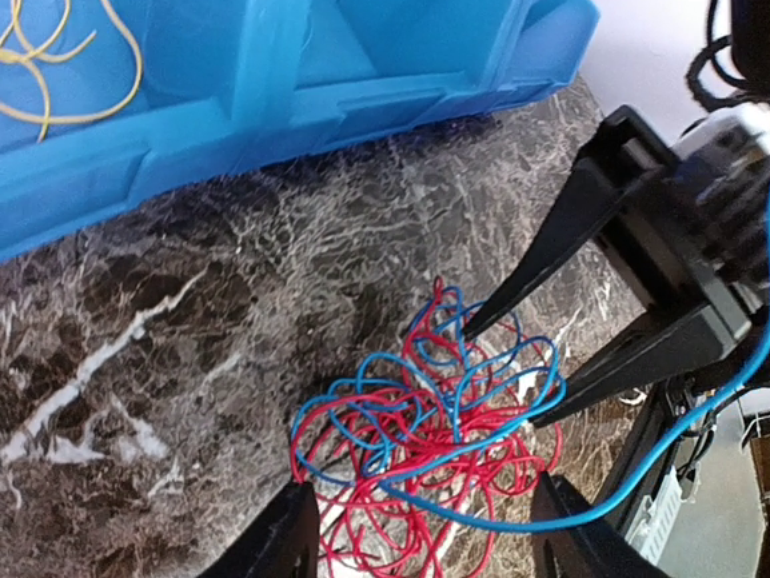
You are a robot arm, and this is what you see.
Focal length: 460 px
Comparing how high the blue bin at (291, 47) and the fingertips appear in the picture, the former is higher.
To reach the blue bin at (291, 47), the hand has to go left.
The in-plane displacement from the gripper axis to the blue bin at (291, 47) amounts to 0.041m left and 0.095m up.
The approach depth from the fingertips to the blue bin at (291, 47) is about 0.081m.
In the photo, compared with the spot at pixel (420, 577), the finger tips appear higher.
